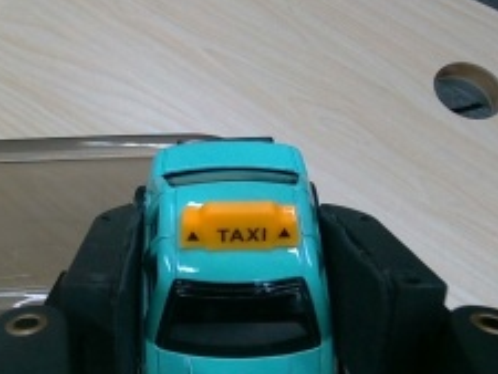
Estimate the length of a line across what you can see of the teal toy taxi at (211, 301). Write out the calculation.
Physical size ≈ 3.0 cm
Edges: (143, 302), (325, 300)
Apparent size = sqrt((325 - 143)^2 + (302 - 300)^2) = 182 px
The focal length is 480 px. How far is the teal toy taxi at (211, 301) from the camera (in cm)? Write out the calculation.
Depth = focal length * physical size / apparent size = 480 * 3.0 / 182 = 7.9 cm
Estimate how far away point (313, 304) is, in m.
0.079
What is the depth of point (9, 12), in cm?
37.0
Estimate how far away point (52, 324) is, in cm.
6.5
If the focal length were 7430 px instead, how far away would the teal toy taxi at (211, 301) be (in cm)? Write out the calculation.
Depth = focal length * physical size / apparent size = 7430 * 3.0 / 182 = 122.5 cm
